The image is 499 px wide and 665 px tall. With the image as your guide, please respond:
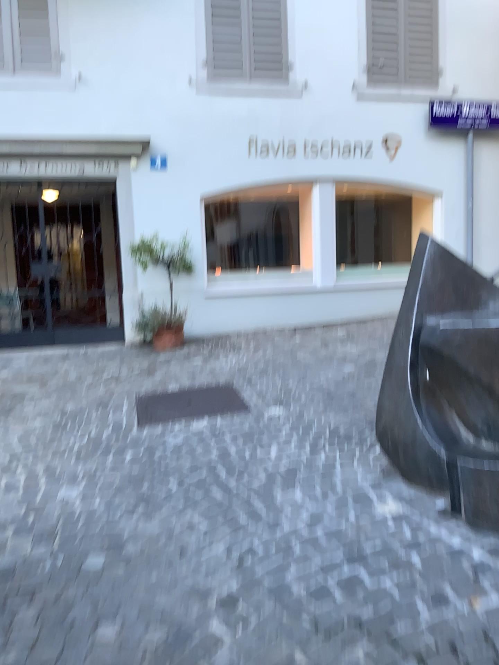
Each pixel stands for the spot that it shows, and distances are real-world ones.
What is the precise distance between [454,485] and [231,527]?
97 cm

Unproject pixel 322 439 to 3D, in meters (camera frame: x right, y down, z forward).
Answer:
(0.44, 0.68, 3.34)

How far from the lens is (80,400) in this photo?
14.0 ft

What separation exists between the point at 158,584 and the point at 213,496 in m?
0.68

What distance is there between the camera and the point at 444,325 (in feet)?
7.81

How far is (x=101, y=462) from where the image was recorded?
3314mm

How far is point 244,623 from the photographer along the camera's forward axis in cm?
192

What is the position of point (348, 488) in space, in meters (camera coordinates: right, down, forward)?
(0.48, 0.78, 2.67)

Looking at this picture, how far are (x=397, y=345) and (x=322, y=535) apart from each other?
3.07 feet

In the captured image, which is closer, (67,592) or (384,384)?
(67,592)

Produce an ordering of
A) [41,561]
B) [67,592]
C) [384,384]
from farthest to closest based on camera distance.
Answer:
1. [384,384]
2. [41,561]
3. [67,592]

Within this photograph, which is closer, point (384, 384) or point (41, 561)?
point (41, 561)

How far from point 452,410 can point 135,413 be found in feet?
7.46

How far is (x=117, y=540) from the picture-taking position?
2420 millimetres

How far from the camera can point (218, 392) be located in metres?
4.23

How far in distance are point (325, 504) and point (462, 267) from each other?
1.30m

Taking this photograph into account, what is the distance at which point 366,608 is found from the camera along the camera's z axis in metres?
1.80

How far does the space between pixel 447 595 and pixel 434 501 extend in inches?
25.1

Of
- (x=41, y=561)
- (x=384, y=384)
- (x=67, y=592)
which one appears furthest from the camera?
(x=384, y=384)

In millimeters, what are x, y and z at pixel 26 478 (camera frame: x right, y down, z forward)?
(-1283, 882, 3205)

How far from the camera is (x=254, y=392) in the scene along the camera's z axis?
4.34m

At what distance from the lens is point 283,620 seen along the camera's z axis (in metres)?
1.89
